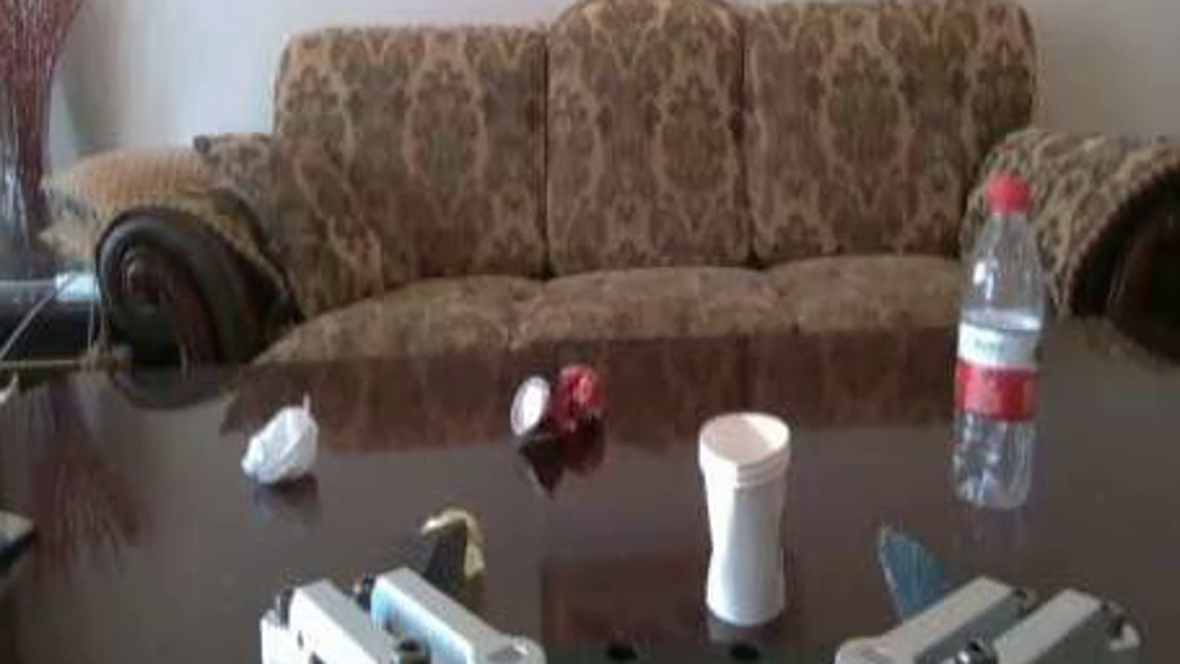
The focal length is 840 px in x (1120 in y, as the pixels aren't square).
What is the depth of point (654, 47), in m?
2.223
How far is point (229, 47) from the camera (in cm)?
253.8
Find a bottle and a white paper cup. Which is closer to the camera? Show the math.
Bottle: at (1002, 320), depth ≈ 67.8 cm
White paper cup: at (748, 444), depth ≈ 55.3 cm
Compare the depths: 55.3 < 67.8
Answer: white paper cup
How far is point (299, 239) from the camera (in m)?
1.827
